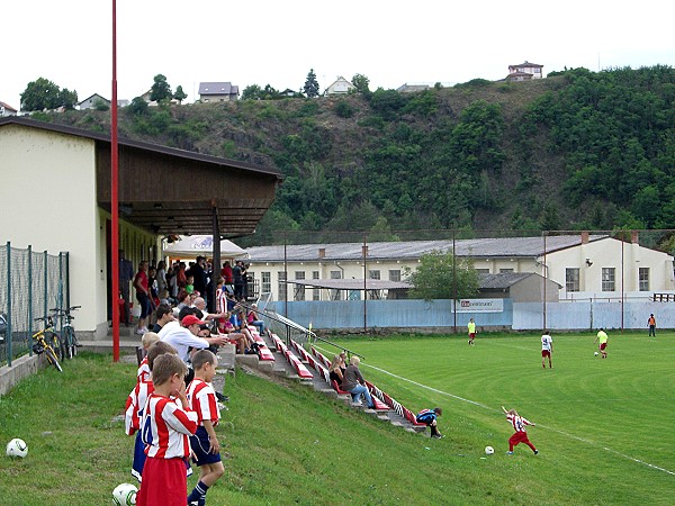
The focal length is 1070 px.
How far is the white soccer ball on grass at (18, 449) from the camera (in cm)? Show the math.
Endpoints: (6, 448), (28, 448)
Physical span ≈ 22.8 cm
Apparent span = 28 - 6 = 22 px
Distance = focal length · physical span / apparent span = 1070 · 22.8 / 22 = 1108.9 cm
